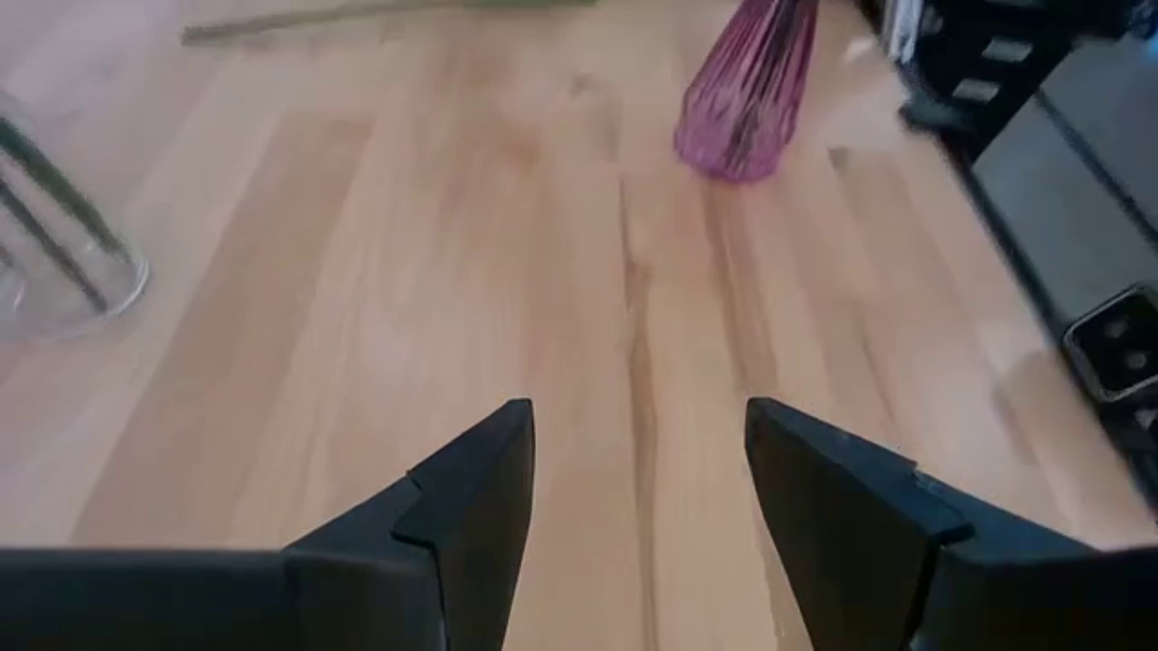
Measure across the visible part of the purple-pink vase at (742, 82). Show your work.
Actual span ≈ 5.6 cm
Edge pixels: (700, 71), (800, 97)
Span in pixels = √((800 − 700)² + (97 − 71)²) = 103 px
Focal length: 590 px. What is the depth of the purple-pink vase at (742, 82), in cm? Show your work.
Distance from the camera = focal length × actual span ÷ span in pixels = 590 × 5.6 ÷ 103 = 32.1 cm
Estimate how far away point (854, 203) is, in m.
0.358
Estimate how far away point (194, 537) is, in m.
0.193
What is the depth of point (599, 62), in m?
0.409
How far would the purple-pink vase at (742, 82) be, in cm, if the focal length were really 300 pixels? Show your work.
Distance from the camera = focal length × actual span ÷ span in pixels = 300 × 5.6 ÷ 103 = 16.3 cm
